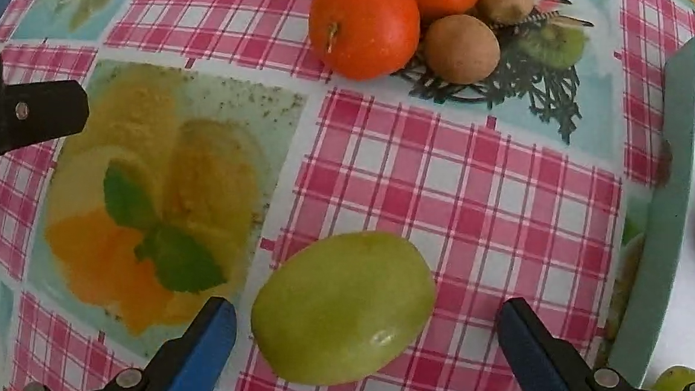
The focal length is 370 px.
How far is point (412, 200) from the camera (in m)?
0.127
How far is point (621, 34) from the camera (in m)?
0.138
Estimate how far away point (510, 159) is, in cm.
12.8
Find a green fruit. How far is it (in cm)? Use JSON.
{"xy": [351, 300], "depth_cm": 8.7}
